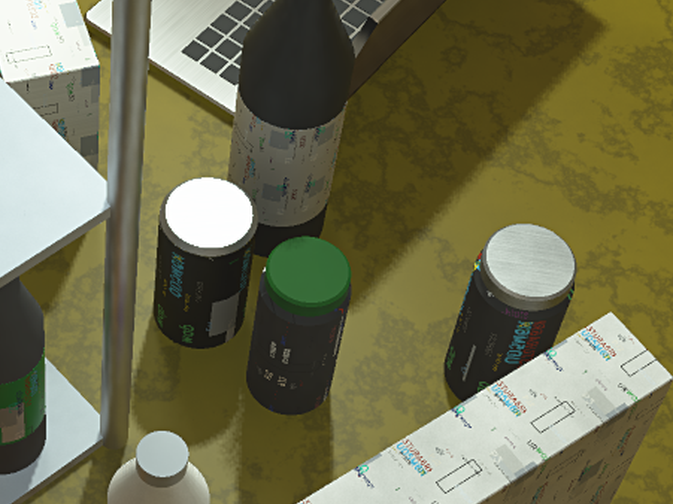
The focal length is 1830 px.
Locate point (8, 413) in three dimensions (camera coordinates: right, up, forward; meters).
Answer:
(-0.207, -0.102, 1.145)

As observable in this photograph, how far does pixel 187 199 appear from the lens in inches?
47.97

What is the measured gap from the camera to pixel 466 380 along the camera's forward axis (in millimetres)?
1269

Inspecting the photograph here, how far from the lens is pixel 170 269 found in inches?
48.27

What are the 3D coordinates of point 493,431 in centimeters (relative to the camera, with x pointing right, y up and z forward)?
(9.1, -10.5, 107.4)

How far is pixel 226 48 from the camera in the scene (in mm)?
1447

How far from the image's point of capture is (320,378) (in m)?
1.236

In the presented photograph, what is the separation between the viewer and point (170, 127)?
4.625 ft

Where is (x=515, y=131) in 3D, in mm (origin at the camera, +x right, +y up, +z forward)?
(141, 95, 1448)

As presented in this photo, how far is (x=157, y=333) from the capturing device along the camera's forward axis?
4.260 ft

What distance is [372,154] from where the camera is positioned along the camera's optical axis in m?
1.418

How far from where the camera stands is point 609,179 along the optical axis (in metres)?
1.431
